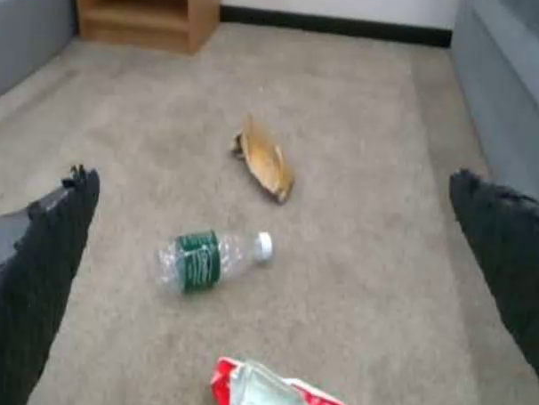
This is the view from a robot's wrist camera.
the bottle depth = 62.3 cm
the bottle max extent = 18.0 cm
